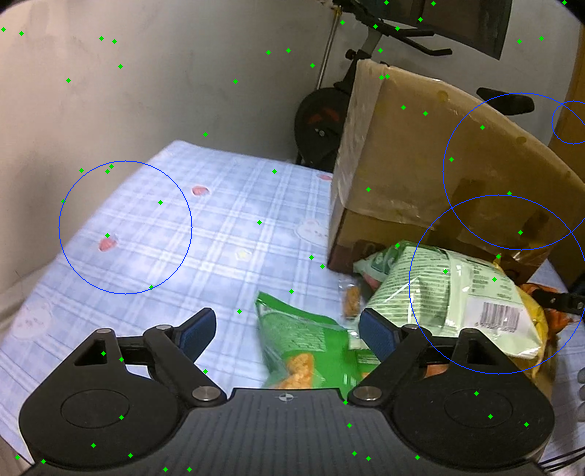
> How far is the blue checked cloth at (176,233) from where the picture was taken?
Looks like 12.6 inches.
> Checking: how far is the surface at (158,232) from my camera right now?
Maybe 12.5 inches.
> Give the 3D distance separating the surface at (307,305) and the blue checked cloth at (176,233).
Just about 7.1 inches.
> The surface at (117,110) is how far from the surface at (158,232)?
approx 30.0 inches
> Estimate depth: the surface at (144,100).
I'd estimate 31.3 inches.
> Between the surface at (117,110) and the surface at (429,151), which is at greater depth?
The surface at (117,110) is more distant.
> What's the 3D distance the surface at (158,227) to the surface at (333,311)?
Estimated: 9.3 inches.
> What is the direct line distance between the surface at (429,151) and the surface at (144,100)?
About 38.6 inches.
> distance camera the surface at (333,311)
The camera is 10.7 inches from the surface at (333,311).
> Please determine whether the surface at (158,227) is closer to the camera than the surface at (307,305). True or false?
false
